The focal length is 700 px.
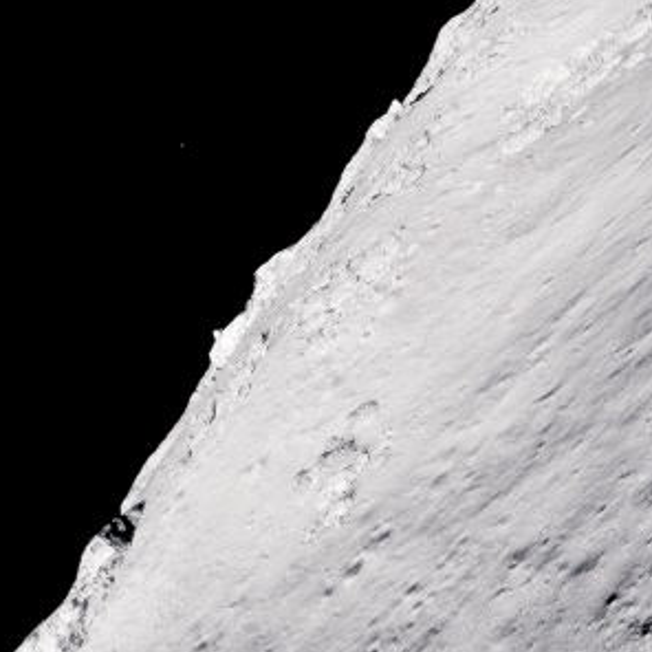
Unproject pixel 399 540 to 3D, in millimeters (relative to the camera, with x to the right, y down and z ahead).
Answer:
(1905, 5340, 17581)

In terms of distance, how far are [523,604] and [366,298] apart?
20839 mm

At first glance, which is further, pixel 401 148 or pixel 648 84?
pixel 401 148

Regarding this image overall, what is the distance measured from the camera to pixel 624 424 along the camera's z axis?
489 inches

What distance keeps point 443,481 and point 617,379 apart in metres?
5.78

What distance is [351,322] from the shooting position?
32.0 meters

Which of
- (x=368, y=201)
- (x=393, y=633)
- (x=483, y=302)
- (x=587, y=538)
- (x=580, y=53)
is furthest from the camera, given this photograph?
(x=368, y=201)

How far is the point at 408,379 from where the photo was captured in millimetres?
24554

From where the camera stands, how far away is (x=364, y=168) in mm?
49212

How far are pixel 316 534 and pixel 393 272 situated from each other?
13.5m

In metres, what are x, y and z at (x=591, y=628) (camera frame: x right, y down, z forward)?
(3.66, 4.13, 9.53)

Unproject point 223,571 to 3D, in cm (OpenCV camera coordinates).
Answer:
(-369, 908, 2645)

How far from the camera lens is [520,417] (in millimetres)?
16453

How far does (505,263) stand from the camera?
24.7 meters

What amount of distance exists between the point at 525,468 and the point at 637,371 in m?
3.07

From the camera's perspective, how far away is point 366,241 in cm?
3738

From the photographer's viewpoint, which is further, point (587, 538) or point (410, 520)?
point (410, 520)

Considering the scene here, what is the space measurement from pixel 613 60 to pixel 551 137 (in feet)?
15.2

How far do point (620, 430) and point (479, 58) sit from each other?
3831cm

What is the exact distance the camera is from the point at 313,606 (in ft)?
62.5

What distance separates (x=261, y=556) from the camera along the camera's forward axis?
24.7 metres

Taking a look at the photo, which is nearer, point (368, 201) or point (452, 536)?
point (452, 536)

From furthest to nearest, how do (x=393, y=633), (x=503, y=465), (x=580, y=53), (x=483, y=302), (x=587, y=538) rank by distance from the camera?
(x=580, y=53) > (x=483, y=302) > (x=503, y=465) > (x=393, y=633) > (x=587, y=538)
